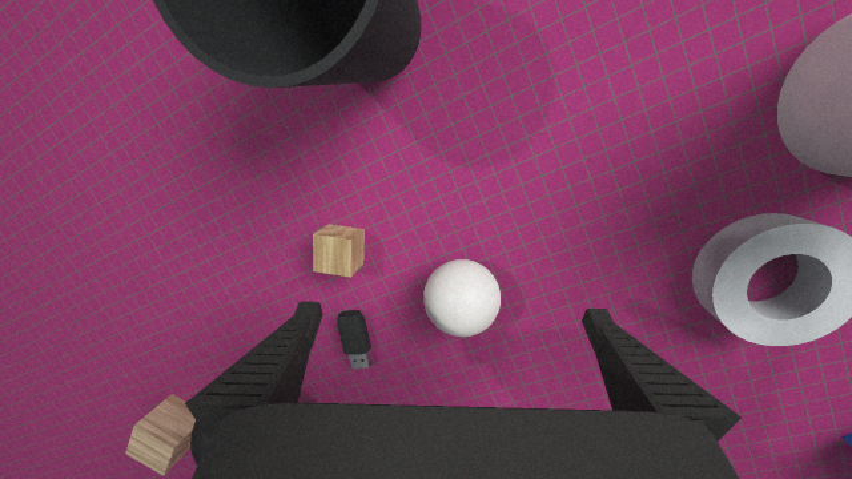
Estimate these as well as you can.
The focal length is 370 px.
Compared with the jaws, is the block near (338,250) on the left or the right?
Pretty sure it's left.
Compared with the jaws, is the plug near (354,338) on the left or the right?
Pretty sure it's left.
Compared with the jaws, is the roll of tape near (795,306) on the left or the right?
Pretty sure it's right.
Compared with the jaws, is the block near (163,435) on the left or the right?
Pretty sure it's left.
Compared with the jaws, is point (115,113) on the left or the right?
Pretty sure it's left.
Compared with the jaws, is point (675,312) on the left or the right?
Pretty sure it's right.
